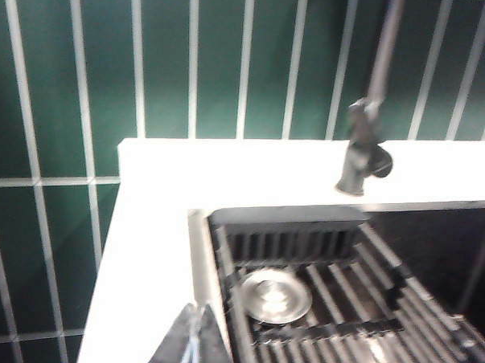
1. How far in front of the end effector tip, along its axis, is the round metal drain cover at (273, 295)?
~23.1 centimetres
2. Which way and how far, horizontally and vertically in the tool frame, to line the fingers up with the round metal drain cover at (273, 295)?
right: 5.2 centimetres; down: 24.7 centimetres
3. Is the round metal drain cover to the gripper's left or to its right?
right
